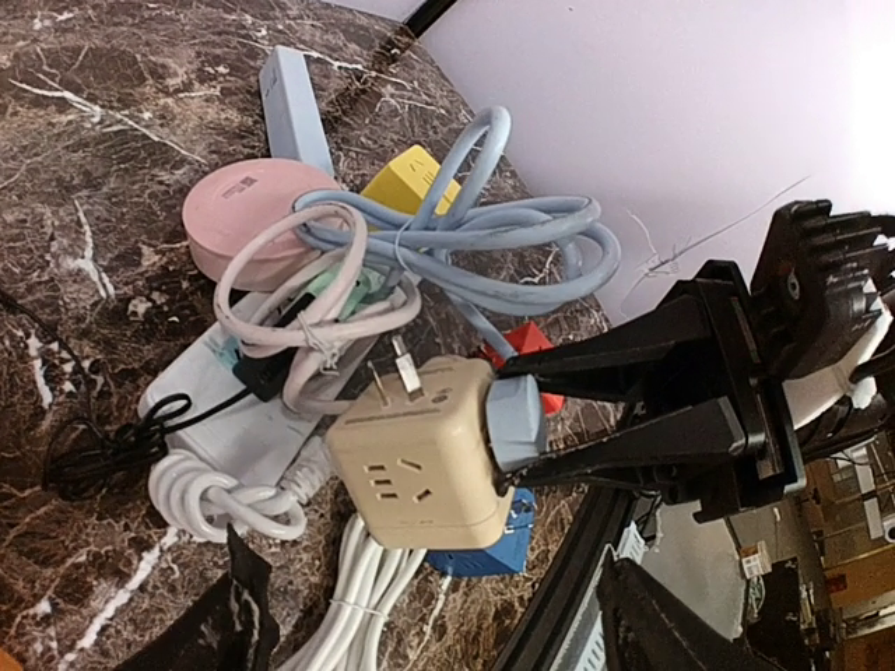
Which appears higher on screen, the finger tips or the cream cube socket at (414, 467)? In the picture, the cream cube socket at (414, 467) appears higher than the finger tips.
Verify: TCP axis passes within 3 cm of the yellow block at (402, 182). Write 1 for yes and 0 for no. 0
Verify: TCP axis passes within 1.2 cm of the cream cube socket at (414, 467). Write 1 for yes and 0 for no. 0
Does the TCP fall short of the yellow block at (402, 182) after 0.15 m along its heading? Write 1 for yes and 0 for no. 1
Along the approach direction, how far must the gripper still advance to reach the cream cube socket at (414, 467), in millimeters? Measured along the approach axis, the fingertips are short of the cream cube socket at (414, 467) by 69 mm.
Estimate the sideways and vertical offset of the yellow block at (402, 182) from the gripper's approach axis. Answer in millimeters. To line the gripper up with the yellow block at (402, 182) in its own frame, it should move 25 mm left and 58 mm up.
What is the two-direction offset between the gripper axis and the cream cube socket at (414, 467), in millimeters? The sideways and vertical offset from the gripper's axis to the cream cube socket at (414, 467) is 10 mm left and 22 mm down.
